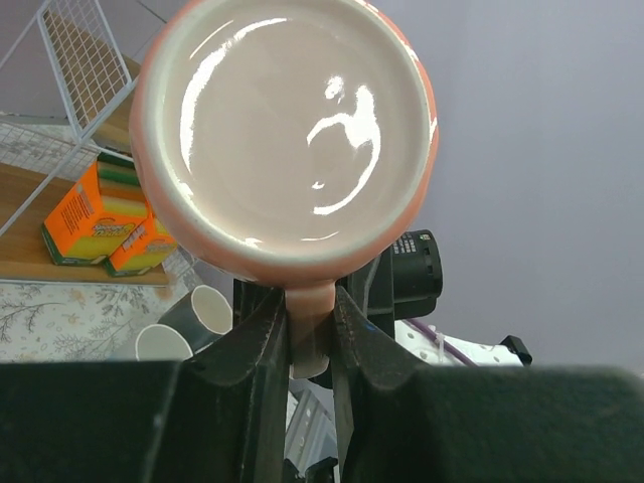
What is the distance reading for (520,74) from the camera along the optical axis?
2.019 feet

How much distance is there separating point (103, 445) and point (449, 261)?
74.0 centimetres

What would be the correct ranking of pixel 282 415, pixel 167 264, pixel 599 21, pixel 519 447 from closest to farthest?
pixel 519 447 → pixel 282 415 → pixel 599 21 → pixel 167 264

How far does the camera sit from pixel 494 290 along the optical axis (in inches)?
28.10

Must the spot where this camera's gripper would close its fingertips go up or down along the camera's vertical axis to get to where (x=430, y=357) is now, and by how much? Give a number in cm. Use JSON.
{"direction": "down", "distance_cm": 8.7}

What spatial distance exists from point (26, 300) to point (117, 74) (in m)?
0.314

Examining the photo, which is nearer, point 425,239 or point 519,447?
point 519,447

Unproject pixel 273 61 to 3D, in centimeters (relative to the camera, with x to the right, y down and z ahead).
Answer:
(-1.0, -4.7, 10.0)

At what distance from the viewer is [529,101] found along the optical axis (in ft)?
2.041

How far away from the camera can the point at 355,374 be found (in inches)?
2.66

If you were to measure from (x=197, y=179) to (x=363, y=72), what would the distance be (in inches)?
2.04

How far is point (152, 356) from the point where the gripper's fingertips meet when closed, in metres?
0.443

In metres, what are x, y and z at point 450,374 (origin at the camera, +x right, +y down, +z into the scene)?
(0.012, 0.011, 0.034)

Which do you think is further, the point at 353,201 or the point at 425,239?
the point at 425,239

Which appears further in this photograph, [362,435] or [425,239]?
[425,239]

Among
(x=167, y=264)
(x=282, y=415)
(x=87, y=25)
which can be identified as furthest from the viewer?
(x=167, y=264)

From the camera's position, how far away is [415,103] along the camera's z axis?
107 millimetres

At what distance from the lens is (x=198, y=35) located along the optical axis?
0.097 m

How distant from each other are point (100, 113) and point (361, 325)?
35.4cm

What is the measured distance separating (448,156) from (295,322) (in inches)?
24.97

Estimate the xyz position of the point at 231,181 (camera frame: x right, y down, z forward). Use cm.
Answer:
(-2.0, -1.6, 9.7)

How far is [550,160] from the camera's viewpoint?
63.7 cm

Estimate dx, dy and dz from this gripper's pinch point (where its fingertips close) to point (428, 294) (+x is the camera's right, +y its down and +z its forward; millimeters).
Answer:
(91, 20, 159)

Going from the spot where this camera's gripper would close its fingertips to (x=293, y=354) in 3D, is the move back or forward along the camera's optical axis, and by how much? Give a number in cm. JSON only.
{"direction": "back", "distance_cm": 3.4}

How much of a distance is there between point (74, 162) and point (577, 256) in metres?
0.881

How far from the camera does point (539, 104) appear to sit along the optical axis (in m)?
0.620

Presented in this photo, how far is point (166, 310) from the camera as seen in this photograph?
2.196ft
